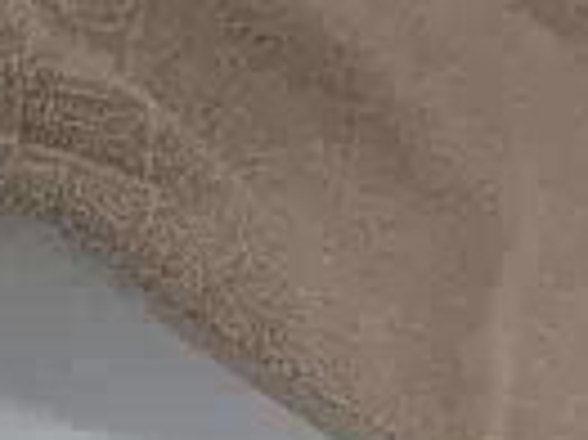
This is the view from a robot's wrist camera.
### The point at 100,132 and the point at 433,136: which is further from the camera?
the point at 433,136

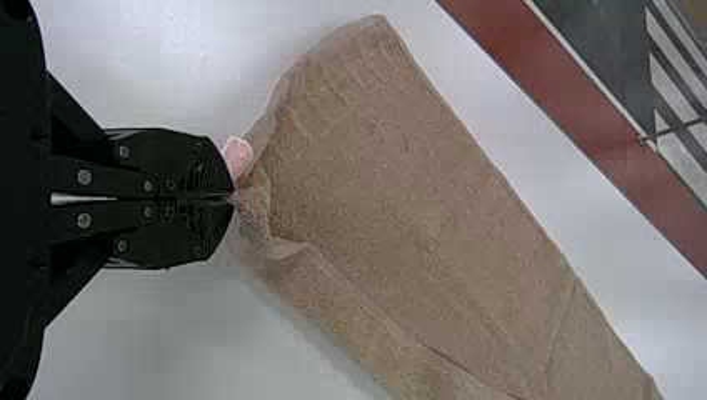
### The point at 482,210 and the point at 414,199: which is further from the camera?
the point at 482,210

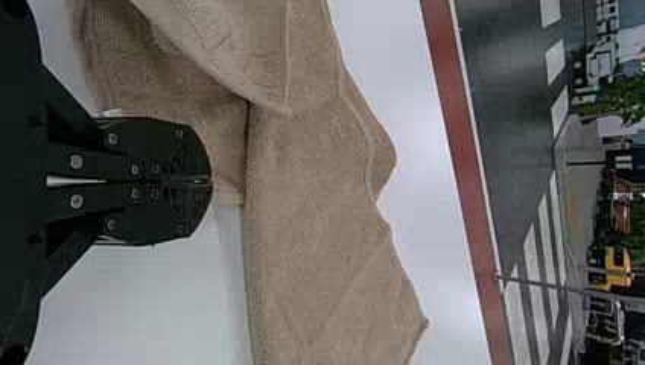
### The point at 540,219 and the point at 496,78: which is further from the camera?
the point at 540,219

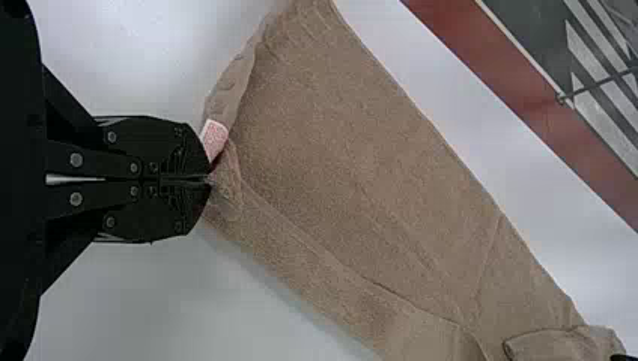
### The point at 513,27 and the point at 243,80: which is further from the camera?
the point at 513,27

